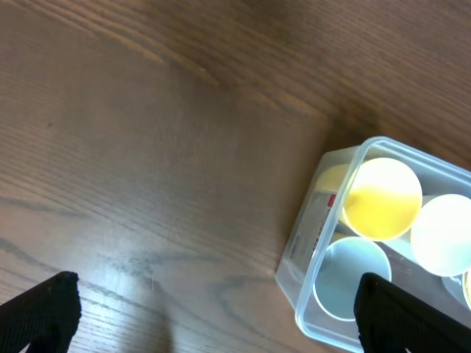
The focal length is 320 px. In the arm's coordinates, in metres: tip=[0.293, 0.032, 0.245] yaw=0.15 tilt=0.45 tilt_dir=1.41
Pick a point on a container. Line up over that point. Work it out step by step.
Container: at (444, 179)
Spot straight below the gripper: (178, 200)
Gap right in the image ≈ 0.253 m
Gap up in the image ≈ 0.028 m
Image right, in the arm's axes = (cos(yaw), sin(yaw)) = (cos(0.15), sin(0.15)) = (0.989, 0.149)
Image up, in the arm's axes = (-sin(yaw), cos(yaw)) = (-0.149, 0.989)
Move = gap right · image right + gap up · image up = 0.253 · (0.989, 0.149) + 0.028 · (-0.149, 0.989) = (0.246, 0.065) m
Goal = tip + move = (0.293, 0.032) + (0.246, 0.065) = (0.539, 0.097) m
Length of the move = √(0.246² + 0.065²) = 0.254 m
Already lined up (within 0.02 m)? 0.254 ≥ 0.02, so no
